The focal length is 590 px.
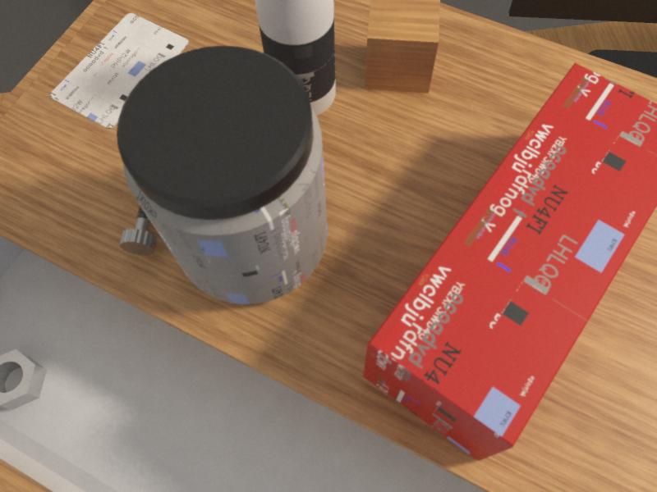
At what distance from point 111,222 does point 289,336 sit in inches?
5.10

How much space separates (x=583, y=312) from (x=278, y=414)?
8.27 inches

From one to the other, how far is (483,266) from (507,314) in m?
0.02

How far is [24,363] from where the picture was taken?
0.39m

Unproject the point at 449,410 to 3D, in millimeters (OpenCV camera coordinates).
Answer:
(51, 70, 251)

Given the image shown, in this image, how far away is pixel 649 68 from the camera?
817 millimetres

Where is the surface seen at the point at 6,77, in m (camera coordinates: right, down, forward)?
(-1.104, -0.578, 2.029)

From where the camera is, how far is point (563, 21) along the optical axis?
2.07 metres

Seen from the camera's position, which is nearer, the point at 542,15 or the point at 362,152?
the point at 362,152

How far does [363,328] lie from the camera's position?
0.32 m

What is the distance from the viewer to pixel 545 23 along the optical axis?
206.8 centimetres

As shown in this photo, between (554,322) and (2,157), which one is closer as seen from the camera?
(554,322)

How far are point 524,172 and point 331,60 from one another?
0.446 feet

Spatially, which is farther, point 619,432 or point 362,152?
point 362,152

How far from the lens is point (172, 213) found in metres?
0.24

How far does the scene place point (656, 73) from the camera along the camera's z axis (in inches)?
32.01

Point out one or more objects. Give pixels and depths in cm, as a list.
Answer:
- nut (27, 383): 38.1 cm
- card (117, 68): 40.2 cm
- box (522, 267): 26.3 cm
- jar (228, 170): 23.3 cm

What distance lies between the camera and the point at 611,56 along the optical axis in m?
0.83
